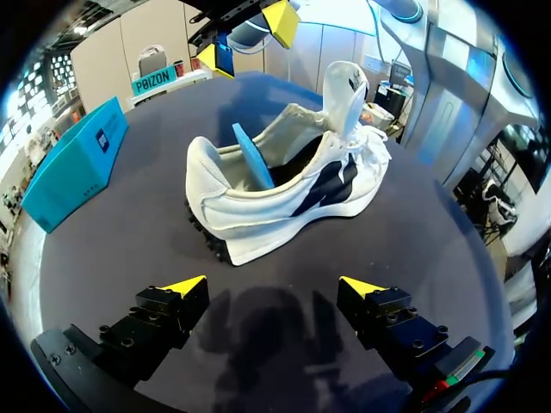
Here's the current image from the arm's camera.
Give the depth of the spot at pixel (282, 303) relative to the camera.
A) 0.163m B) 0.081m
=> A) 0.163m
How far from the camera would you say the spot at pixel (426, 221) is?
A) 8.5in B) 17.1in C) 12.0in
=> A) 8.5in
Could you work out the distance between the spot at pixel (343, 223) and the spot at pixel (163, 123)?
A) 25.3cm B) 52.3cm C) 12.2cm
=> B) 52.3cm
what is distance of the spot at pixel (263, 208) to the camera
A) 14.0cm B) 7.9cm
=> A) 14.0cm
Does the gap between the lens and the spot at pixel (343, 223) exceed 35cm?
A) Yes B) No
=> B) No
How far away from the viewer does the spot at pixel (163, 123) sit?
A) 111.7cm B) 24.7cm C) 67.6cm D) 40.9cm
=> D) 40.9cm
